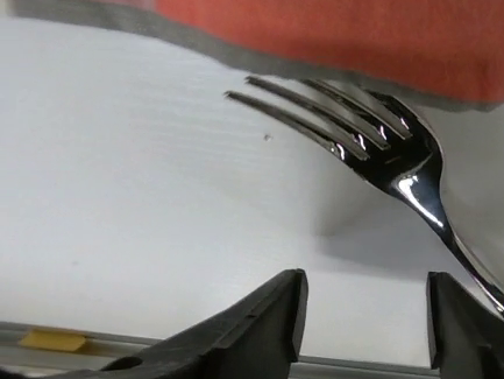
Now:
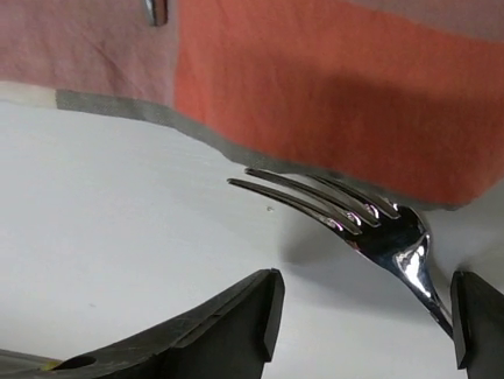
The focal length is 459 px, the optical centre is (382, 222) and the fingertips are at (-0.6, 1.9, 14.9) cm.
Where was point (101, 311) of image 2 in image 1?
[90, 270]
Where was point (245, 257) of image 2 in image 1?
[244, 195]
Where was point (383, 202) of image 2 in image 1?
[393, 119]
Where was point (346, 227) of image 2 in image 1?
[352, 152]
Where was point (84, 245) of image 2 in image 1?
[61, 194]
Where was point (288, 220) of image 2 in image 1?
[289, 148]
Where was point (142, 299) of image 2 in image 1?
[133, 252]
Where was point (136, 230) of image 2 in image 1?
[119, 171]
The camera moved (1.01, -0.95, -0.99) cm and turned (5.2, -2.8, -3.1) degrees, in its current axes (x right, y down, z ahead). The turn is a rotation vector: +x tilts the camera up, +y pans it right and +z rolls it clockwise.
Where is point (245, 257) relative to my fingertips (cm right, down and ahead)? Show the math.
Match in image 1: (244, 195)
Lens distortion: small
Without the rotation = (244, 195) rotated by (-5.2, 2.8, 3.1) degrees = (269, 230)
Parallax in y = 230 − 257 = -27 px
Pixels from centre = 230 − 222 = 8 px
Depth = (focal length × move down − pixels from centre × move ahead) / parallax = (459 × (-0.95) − 8 × (-0.99)) / (-27) = (-436.05 − (-7.92)) / (-27) = -428.13 / (-27) = 15.9 cm
Right of the camera = (x − centre x) × depth / focal length = (245 − 382) × 15.9 / 459 = -4.7 cm
Down from the camera = (y − centre y) × depth / focal length = (257 − 222) × 15.9 / 459 = 1.2 cm
From the fingertips = (right, down, depth) − fingertips = (-4.7, 1.2, 15.9) − (-0.6, 1.9, 14.9) = (-4.1, -0.7, 1.0) cm
Between the fingers? maybe
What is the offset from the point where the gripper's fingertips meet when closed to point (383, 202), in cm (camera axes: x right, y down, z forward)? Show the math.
Match in image 1: (393, 119)
Lens distortion: small
Without the rotation = (393, 119) rotated by (-5.2, 2.8, 3.1) degrees = (420, 163)
Parallax in y = 163 − 202 = -39 px
Pixels from centre = 163 − 222 = -59 px
Depth = (focal length × move down − pixels from centre × move ahead) / parallax = (459 × (-0.95) − (-59) × (-0.99)) / (-39) = (-436.05 − 58.41) / (-39) = -494.46 / (-39) = 12.7 cm
Right of the camera = (x − centre x) × depth / focal length = (383 − 382) × 12.7 / 459 = 0.0 cm
Down from the camera = (y − centre y) × depth / focal length = (202 − 222) × 12.7 / 459 = -0.6 cm
From the fingertips = (right, down, depth) − fingertips = (0.0, -0.6, 12.7) − (-0.6, 1.9, 14.9) = (0.6, -2.5, -2.2) cm
Between the fingers? no
